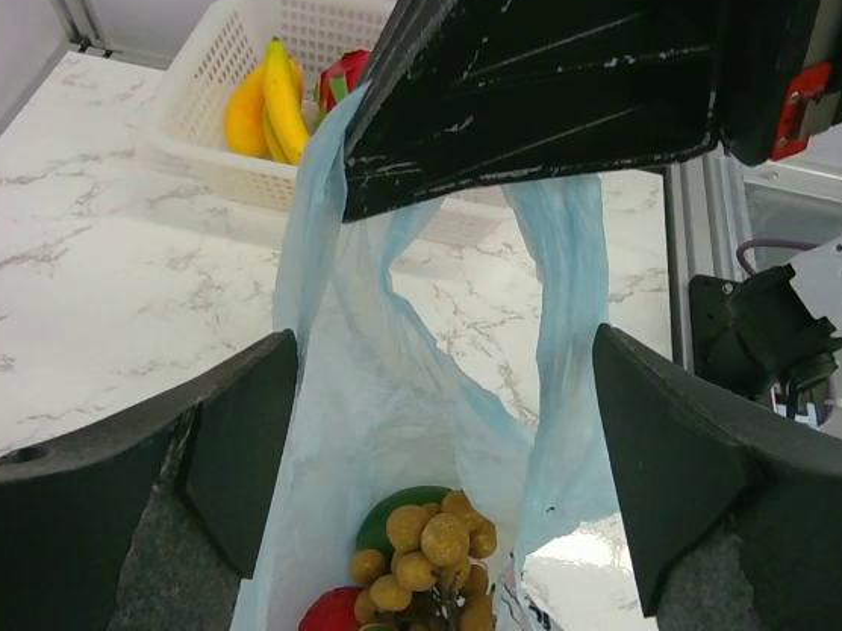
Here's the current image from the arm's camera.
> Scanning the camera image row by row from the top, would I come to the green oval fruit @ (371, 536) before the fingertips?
no
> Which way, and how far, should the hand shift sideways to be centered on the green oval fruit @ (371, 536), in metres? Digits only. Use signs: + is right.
-0.051
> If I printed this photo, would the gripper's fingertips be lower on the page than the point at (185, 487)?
no
